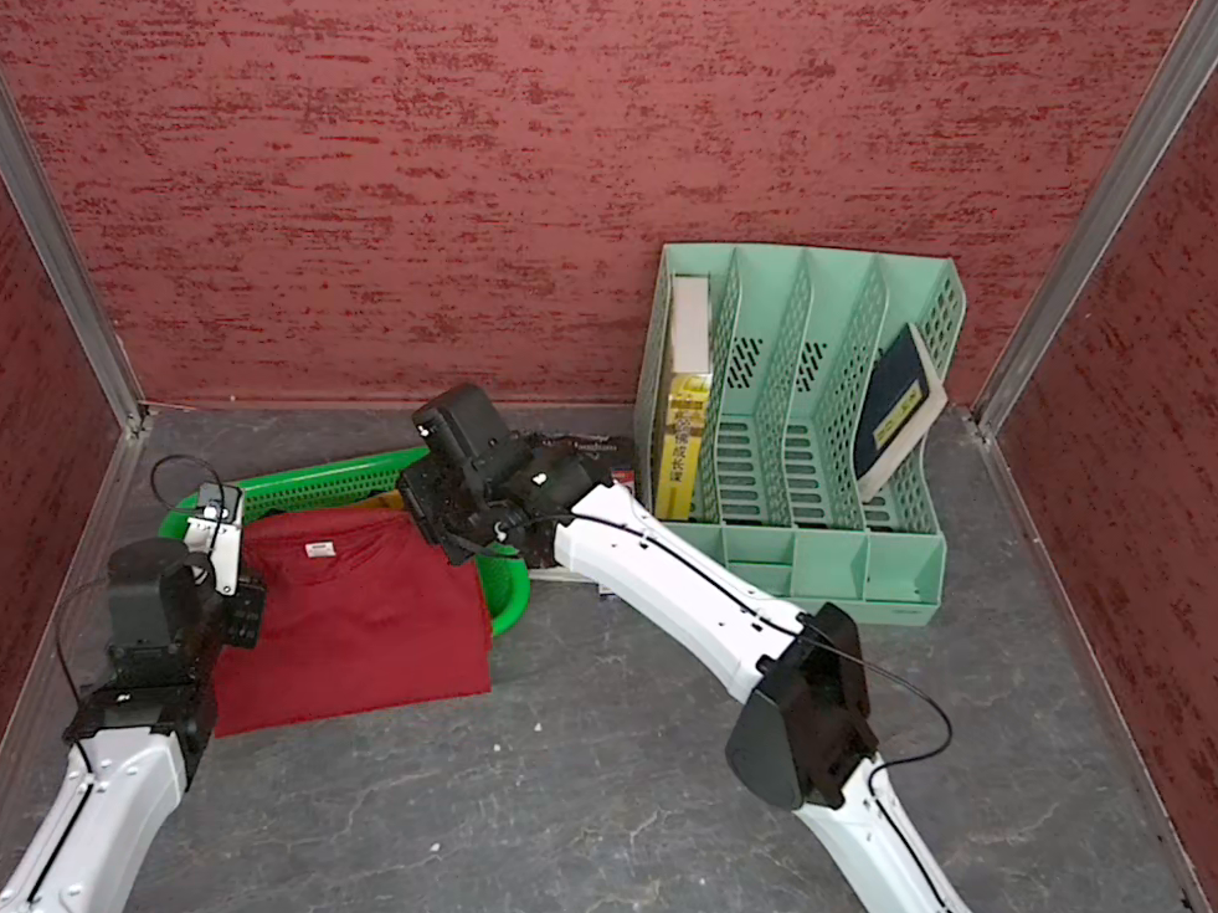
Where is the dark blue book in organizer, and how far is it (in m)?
(903, 395), 1.048 m
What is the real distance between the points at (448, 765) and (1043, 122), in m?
0.92
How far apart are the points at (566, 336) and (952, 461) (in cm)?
54.2
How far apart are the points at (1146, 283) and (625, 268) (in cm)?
56.6
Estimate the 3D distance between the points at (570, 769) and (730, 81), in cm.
71.6
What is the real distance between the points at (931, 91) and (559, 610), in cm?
67.5
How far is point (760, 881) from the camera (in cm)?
84.8
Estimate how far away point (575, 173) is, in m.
0.99
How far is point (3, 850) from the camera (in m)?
0.88
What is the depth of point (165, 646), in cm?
64.1
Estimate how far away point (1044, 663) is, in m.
0.99
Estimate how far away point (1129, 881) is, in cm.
85.2
